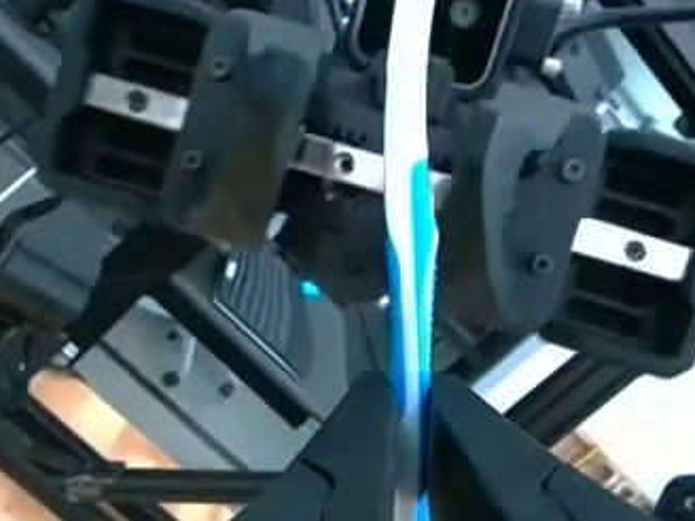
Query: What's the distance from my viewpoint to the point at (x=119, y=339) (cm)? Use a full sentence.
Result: By my estimate, the point at (x=119, y=339) is 264.3 cm from the camera.
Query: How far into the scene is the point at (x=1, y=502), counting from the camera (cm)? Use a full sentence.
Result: The point at (x=1, y=502) is at a depth of 50.4 cm.
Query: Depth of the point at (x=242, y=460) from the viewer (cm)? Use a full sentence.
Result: The camera sees the point at (x=242, y=460) at a depth of 267.0 cm.
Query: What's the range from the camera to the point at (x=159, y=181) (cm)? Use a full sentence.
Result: By my estimate, the point at (x=159, y=181) is 20.0 cm from the camera.
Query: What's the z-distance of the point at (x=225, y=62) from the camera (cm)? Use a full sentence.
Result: From the lens, the point at (x=225, y=62) is about 17.6 cm away.
